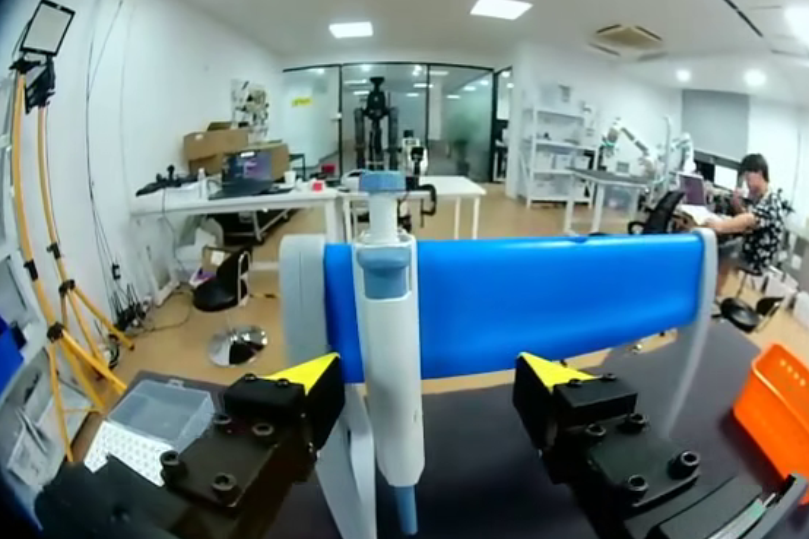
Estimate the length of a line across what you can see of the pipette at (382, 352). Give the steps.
Actual size ≈ 2.3 cm
Endpoints: (361, 353), (420, 351)
Size in pixels = √((420 − 361)² + (353 − 351)²) = 59 px
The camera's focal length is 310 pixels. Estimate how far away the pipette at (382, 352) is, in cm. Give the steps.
Distance from the camera = focal length × actual size / size in pixels = 310 × 2.3 / 59 = 12.1 cm
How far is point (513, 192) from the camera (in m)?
4.803
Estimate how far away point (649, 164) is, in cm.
207.3
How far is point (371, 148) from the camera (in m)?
2.840
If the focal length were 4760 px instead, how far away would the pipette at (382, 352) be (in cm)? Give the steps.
Distance from the camera = focal length × actual size / size in pixels = 4760 × 2.3 / 59 = 185.6 cm
